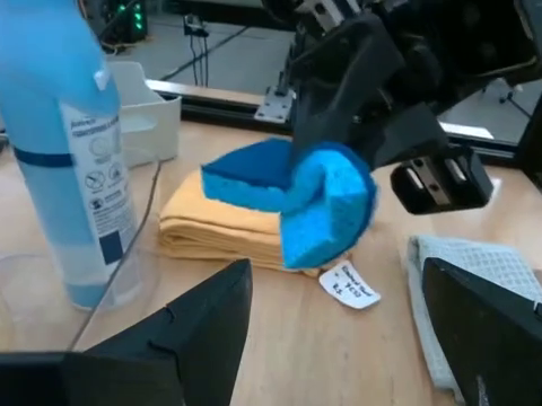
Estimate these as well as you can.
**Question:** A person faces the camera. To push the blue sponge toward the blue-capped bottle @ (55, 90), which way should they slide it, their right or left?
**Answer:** Right.

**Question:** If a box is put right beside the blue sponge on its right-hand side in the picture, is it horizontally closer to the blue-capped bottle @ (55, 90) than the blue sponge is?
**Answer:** No.

